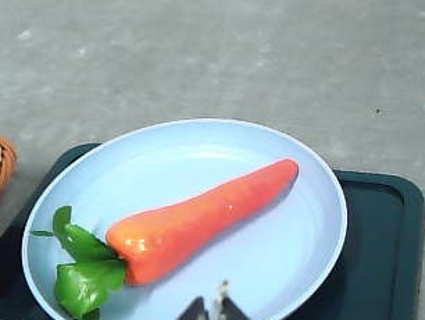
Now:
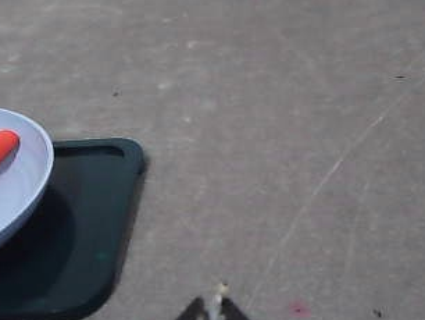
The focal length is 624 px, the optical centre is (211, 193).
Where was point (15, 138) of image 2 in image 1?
[296, 168]
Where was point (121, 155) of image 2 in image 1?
[400, 198]
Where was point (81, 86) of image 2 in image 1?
[340, 96]
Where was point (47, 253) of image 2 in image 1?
[339, 309]
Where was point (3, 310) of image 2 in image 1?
out of view
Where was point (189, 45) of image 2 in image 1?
out of view
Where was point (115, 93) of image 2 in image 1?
[379, 110]
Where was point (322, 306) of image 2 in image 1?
out of view
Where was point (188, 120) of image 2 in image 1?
out of view
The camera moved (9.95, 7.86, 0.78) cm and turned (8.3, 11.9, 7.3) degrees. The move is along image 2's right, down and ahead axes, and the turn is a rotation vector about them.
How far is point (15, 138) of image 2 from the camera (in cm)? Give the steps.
Same point in image 1: (296, 168)
Lens distortion: small
Corrected for the turn = (296, 168) rotated by (-8.3, -11.9, -7.3) degrees = (168, 256)
Shift in x = 168 - 15 = 153 px
Pixels from centre = 168 - 211 = -43 px
Depth = (focal length × move right - pixels from centre × move ahead) / shift = (624 × 9.95 - (-43) × 0.78) / 153 = (6208.8 - (-33.54)) / 153 = 6242.34 / 153 = 40.8 cm
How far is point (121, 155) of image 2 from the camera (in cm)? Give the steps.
Same point in image 1: (400, 198)
Lens distortion: small
Corrected for the turn = (400, 198) rotated by (-8.3, -11.9, -7.3) degrees = (271, 272)
Shift in x = 271 - 121 = 150 px
Pixels from centre = 271 - 211 = 60 px
Depth = (focal length × move right - pixels from centre × move ahead) / shift = (624 × 9.95 - 60 × 0.78) / 150 = (6208.8 - 46.8) / 150 = 6162 / 150 = 41.1 cm
